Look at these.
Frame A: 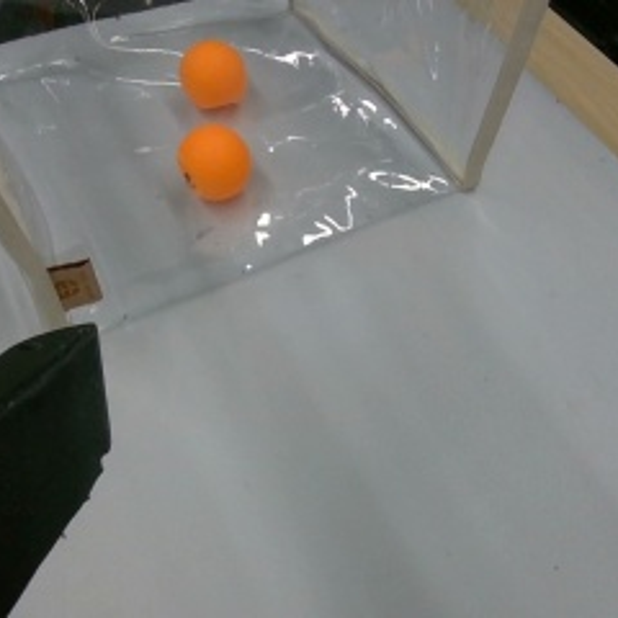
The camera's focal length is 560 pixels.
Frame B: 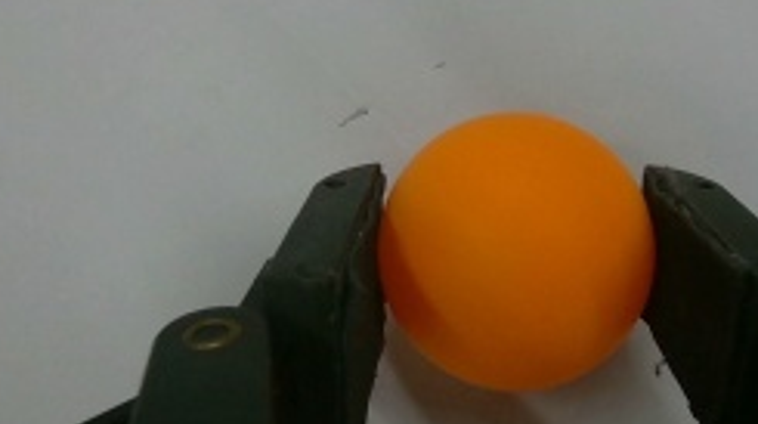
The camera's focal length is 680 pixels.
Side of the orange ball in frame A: left.
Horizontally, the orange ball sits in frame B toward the right.
